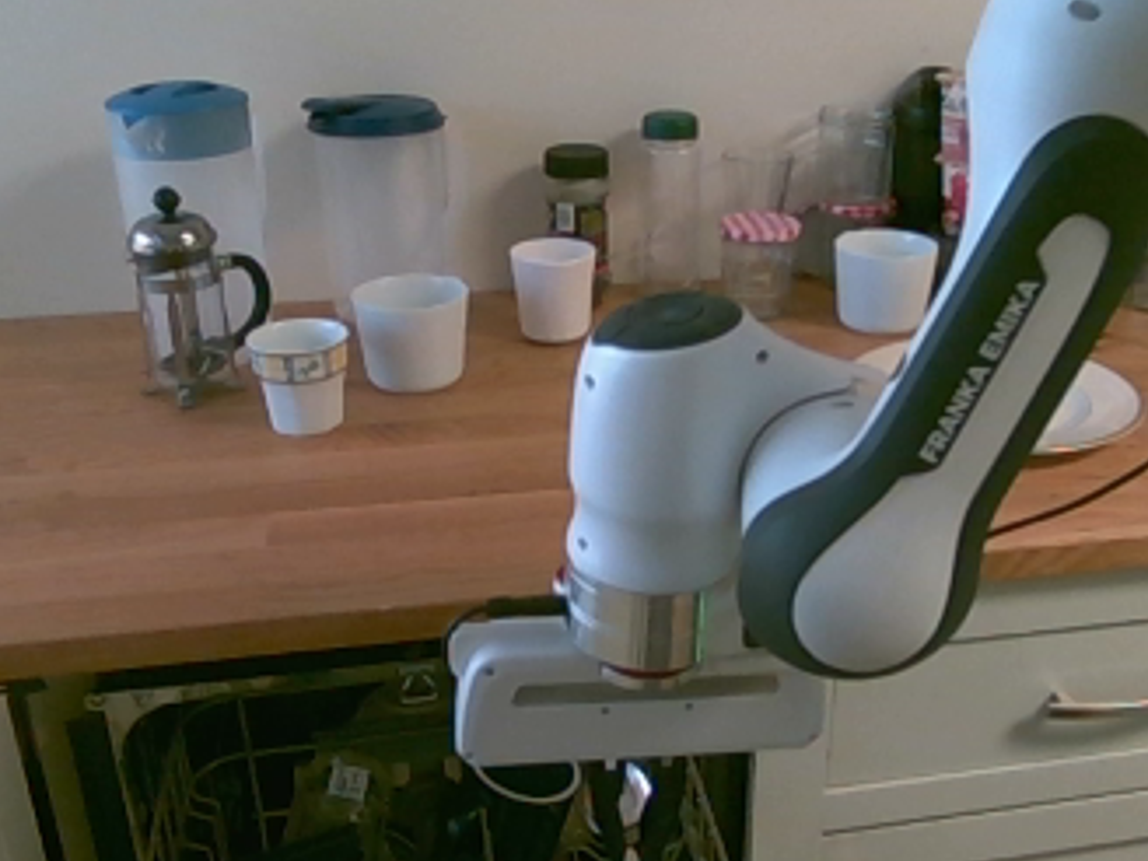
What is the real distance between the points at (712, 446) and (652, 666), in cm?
12.3
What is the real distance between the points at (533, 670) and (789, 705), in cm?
14.1
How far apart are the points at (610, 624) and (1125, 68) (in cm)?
34.2
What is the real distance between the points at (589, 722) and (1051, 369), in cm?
32.0
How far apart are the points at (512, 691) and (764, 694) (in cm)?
13.4
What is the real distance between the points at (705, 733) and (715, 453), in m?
0.183
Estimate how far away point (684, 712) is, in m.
0.747
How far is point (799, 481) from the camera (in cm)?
59.7
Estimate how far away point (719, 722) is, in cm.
75.3
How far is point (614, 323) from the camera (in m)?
0.657
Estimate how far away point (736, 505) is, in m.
0.678
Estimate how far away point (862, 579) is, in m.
0.570
